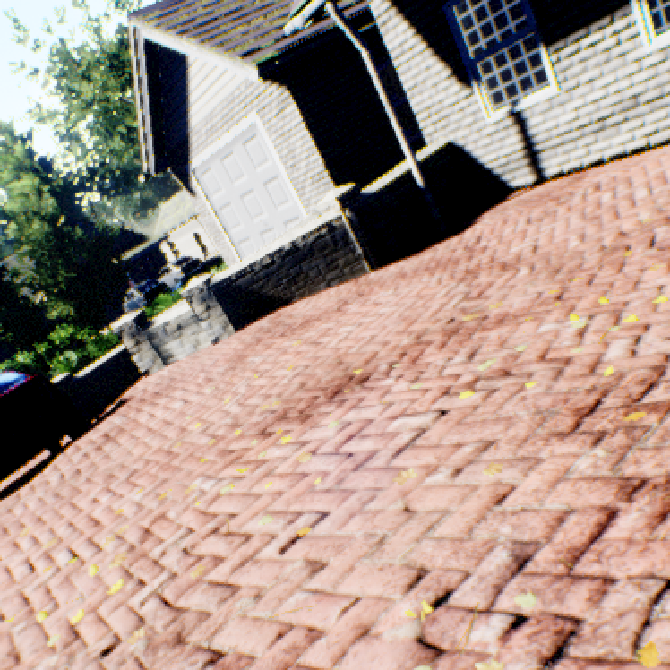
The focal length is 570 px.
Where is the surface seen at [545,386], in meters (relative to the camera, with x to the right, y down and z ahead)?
(1.19, 0.31, 3.49)

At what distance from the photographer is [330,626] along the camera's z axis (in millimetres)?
2359

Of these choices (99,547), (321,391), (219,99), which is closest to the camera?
(99,547)

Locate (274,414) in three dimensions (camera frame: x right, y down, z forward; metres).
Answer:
(-0.52, 0.68, 4.72)

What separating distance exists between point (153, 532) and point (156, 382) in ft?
14.6

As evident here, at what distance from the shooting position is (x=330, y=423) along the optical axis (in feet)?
13.6

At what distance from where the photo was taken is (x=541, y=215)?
6998 mm

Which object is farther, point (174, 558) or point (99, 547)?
point (99, 547)

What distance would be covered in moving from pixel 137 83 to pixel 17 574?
37.1ft

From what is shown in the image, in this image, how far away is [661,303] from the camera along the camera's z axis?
390 cm

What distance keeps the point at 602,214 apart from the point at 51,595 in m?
5.93

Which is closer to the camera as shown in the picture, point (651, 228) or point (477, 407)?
point (477, 407)

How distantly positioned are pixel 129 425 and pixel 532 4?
22.4 ft

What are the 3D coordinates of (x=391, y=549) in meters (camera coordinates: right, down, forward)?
(0.26, 1.02, 2.67)

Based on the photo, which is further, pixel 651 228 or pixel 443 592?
pixel 651 228

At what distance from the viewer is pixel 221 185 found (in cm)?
1377

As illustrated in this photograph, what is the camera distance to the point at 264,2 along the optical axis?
1201 centimetres

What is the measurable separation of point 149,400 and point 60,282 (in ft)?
43.1

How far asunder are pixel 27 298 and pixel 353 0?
21273mm

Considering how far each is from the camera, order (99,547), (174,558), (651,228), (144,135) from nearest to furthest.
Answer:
(174,558) → (99,547) → (651,228) → (144,135)

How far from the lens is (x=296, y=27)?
315 inches

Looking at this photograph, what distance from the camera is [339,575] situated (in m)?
2.63

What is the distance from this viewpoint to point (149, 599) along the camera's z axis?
3033 millimetres
